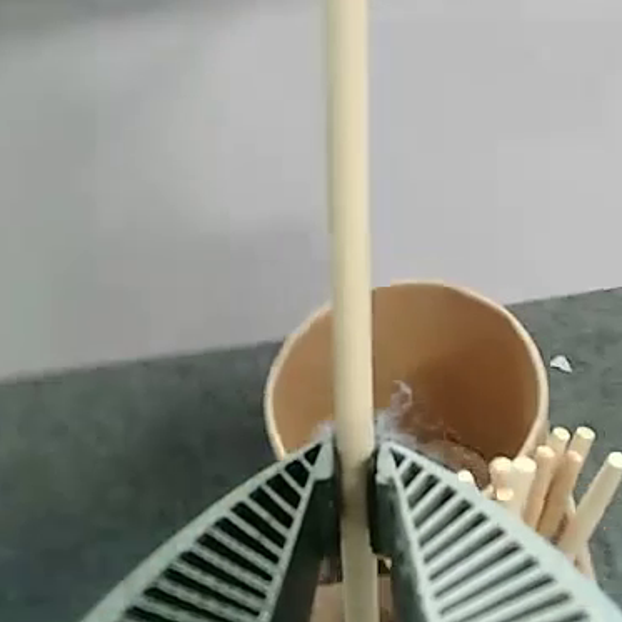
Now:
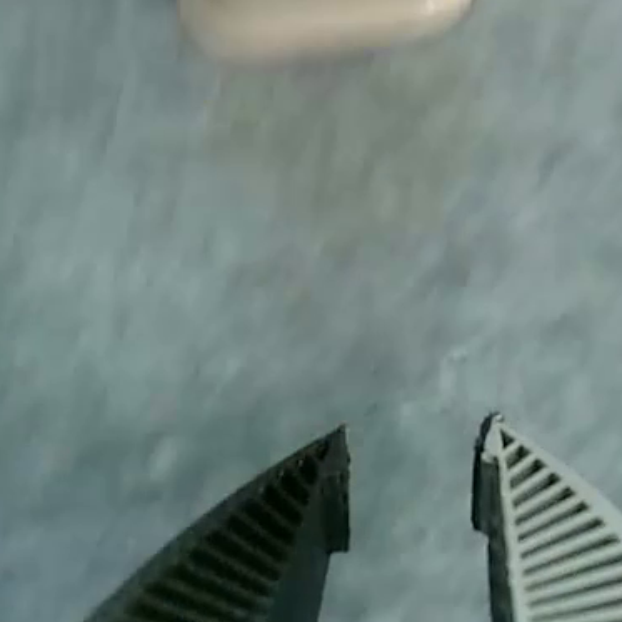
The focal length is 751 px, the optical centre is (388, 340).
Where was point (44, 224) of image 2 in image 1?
out of view
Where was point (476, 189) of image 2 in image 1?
out of view
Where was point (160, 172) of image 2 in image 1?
out of view
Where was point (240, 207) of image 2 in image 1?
out of view
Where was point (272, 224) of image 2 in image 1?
out of view
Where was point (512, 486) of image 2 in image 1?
on the gripper
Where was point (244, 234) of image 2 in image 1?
out of view
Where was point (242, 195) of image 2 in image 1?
out of view
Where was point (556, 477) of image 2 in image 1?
on the gripper
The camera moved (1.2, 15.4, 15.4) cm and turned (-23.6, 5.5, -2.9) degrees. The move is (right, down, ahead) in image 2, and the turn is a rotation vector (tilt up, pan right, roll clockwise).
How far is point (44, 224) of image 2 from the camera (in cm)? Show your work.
In image 1: out of view, so can't triangulate
Estimated depth ≈ 16.3 cm
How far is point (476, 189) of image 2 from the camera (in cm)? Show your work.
In image 1: out of view, so can't triangulate
Estimated depth ≈ 16.1 cm
